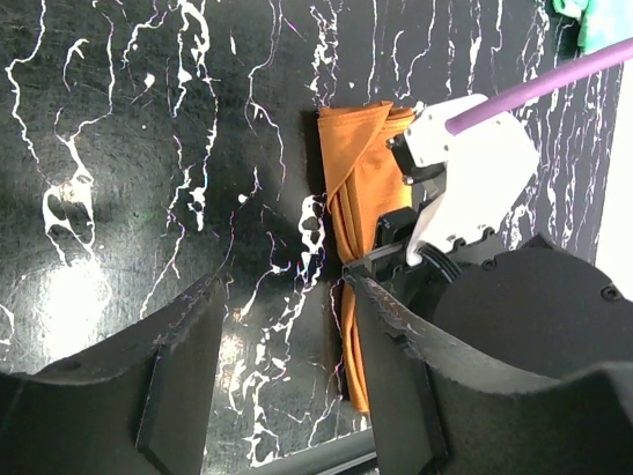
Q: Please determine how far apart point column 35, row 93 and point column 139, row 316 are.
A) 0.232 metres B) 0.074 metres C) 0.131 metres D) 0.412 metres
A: C) 0.131 metres
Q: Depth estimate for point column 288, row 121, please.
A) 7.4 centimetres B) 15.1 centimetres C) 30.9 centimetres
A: C) 30.9 centimetres
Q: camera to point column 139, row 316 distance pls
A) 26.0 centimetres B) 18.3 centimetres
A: A) 26.0 centimetres
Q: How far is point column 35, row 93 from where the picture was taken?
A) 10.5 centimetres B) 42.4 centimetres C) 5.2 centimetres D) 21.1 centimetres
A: D) 21.1 centimetres
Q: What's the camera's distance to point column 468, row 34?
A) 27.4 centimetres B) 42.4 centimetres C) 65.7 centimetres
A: B) 42.4 centimetres
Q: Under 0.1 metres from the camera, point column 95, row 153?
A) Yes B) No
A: B) No
